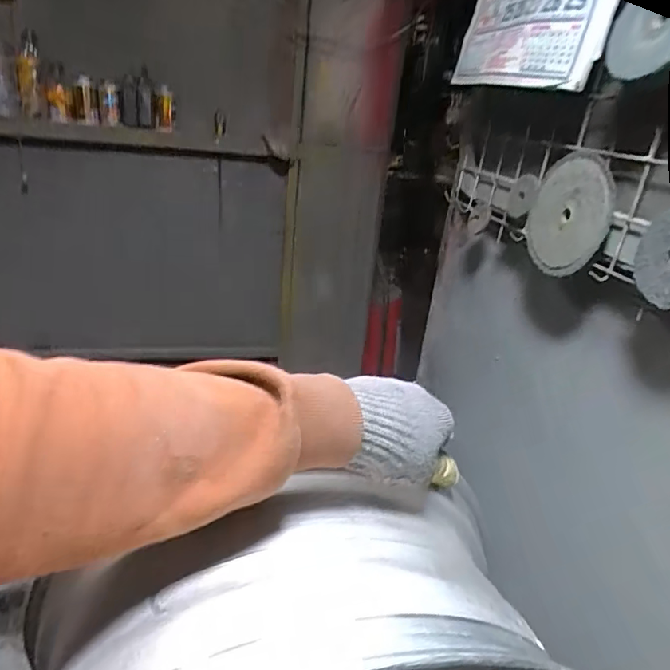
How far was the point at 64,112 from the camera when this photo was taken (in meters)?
1.06

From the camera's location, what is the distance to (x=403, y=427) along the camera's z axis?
0.32 m

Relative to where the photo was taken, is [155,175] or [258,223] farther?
[258,223]

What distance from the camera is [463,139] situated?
2.640 feet

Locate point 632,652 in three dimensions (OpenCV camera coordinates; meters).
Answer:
(0.364, 0.389, 0.616)

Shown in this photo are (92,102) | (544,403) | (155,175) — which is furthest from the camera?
(155,175)

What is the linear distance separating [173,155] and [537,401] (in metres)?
1.00

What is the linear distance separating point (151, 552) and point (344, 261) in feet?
4.23

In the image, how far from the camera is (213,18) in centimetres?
58.8

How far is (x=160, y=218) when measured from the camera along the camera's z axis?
1449 mm

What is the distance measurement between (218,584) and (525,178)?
0.58m

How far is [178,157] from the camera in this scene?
1.21 m

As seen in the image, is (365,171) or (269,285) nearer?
(365,171)

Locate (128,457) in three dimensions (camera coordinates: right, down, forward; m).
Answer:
(-0.102, 0.060, 0.249)

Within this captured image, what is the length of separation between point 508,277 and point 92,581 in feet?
2.09

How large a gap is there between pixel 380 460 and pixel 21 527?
193mm

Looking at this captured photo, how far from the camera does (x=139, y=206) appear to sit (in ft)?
4.54

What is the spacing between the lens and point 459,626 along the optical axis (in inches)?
10.29

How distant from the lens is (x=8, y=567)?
229mm

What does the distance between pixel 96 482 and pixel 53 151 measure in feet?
3.83

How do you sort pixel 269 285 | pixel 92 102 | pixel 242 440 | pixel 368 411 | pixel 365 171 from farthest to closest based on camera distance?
pixel 269 285, pixel 365 171, pixel 92 102, pixel 368 411, pixel 242 440

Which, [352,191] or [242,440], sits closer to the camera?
[242,440]

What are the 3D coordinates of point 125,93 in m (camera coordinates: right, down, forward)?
(-0.481, -0.555, 1.159)
